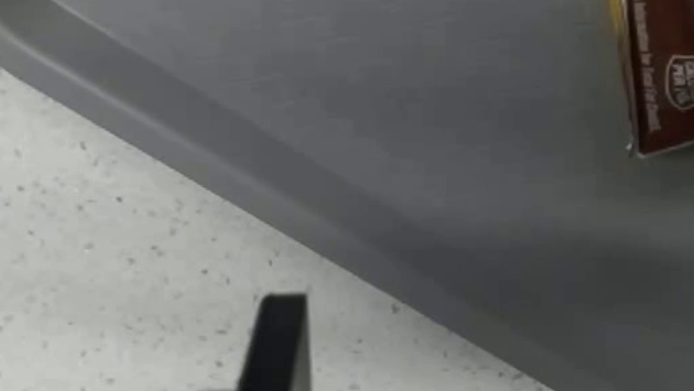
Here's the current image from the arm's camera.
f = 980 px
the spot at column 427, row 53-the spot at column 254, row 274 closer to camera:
The spot at column 427, row 53
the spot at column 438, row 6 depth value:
281 millimetres
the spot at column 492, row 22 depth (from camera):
282 millimetres
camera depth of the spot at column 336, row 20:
286 millimetres
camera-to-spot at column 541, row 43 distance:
283 millimetres
